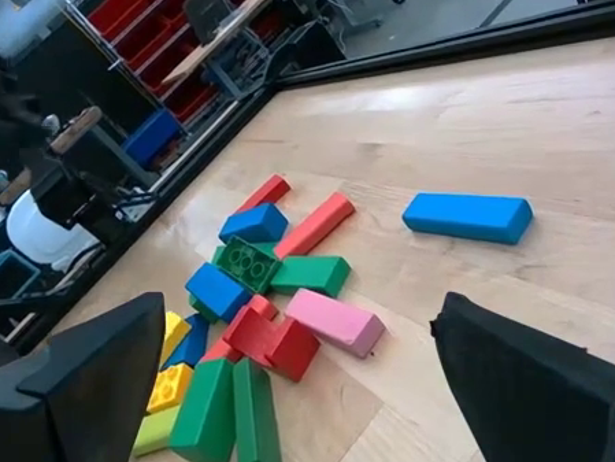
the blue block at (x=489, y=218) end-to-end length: 7 centimetres
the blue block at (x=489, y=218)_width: 3 centimetres
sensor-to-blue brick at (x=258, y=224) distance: 41 centimetres
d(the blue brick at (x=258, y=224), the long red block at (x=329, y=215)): 7 centimetres
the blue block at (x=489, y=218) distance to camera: 25 centimetres
